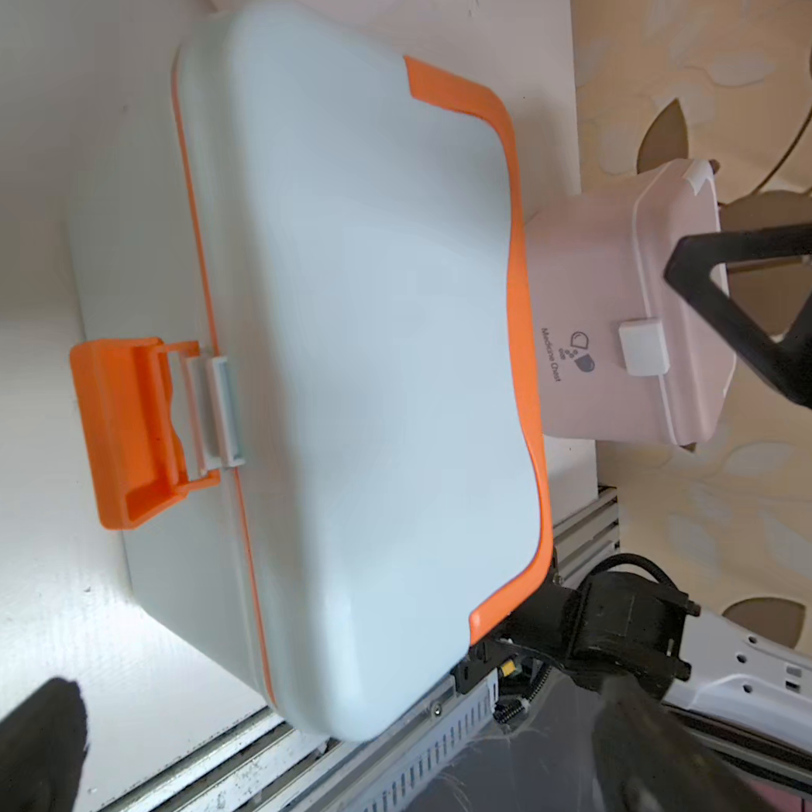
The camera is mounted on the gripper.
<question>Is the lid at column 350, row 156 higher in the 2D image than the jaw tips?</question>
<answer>Yes.</answer>
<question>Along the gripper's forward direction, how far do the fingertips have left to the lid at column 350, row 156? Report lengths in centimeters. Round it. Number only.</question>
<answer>12</answer>
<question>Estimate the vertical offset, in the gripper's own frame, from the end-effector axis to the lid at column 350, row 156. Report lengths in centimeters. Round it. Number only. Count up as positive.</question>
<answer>8</answer>
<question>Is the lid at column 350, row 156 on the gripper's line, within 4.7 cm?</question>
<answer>No.</answer>
